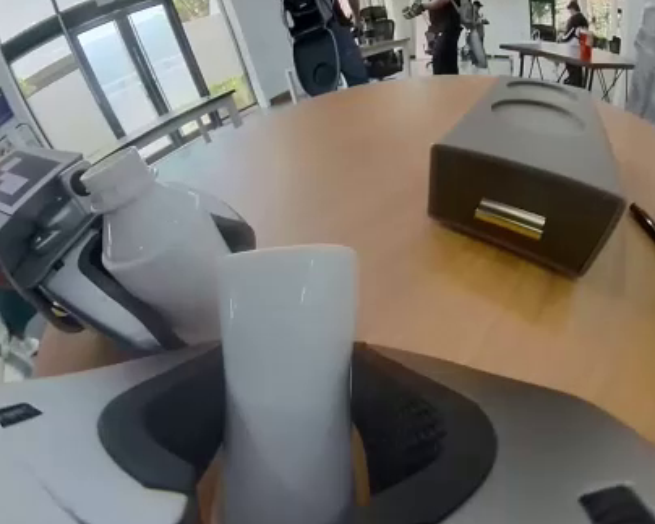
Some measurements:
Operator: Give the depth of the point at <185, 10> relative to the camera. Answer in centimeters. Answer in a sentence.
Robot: From where the picture was taken, the point at <185, 10> is about 259.6 centimeters away.
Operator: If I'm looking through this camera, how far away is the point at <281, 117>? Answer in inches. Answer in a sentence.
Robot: The camera is separated from the point at <281, 117> by 22.6 inches.
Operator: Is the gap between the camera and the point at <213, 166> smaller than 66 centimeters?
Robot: Yes.
